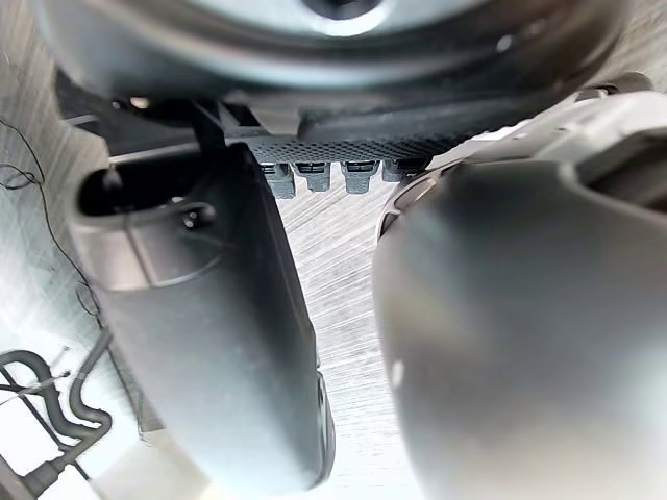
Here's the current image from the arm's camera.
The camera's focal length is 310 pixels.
Q1. For this image, is the spot at pixel [512, 447] less than 6 centimeters away from the camera? (Y/N)
A1. N

Q2. What's the z-distance of the spot at pixel [575, 382] from the camera in cm?
A2. 8.2

Q3. the spot at pixel [509, 246] vs the spot at pixel [252, 358], which is further away
A3. spot at pixel [509, 246]

Q4. How far off is the spot at pixel [533, 235] from whoever took this picture in cm?
A4. 11.0

Q5. i need the depth for the spot at pixel [577, 222]
Give it in cm.
A5. 10.2

